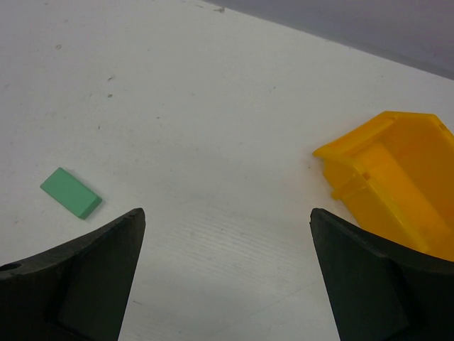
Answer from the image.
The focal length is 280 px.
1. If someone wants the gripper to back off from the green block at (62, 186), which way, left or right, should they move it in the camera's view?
right
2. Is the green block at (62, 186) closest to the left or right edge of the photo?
left
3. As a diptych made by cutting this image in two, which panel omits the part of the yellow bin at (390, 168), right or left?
left
